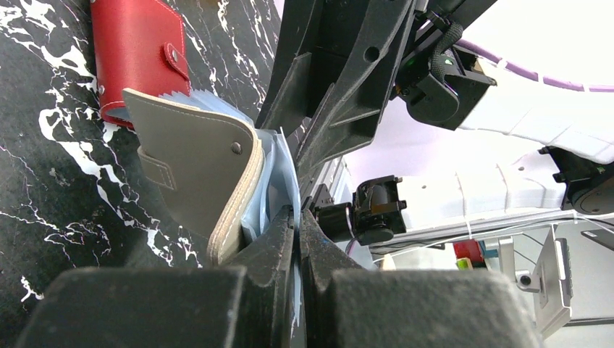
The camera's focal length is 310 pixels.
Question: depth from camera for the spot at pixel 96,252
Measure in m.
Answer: About 0.198 m from the camera.

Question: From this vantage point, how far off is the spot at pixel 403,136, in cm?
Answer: 71.2 cm from the camera.

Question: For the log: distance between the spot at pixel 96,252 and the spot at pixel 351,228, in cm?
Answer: That's roughly 35.1 cm.

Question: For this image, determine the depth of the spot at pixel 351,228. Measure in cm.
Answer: 48.0 cm from the camera.

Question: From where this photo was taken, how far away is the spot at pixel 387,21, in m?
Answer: Around 0.170 m.

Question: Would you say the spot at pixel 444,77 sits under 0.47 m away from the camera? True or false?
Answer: true

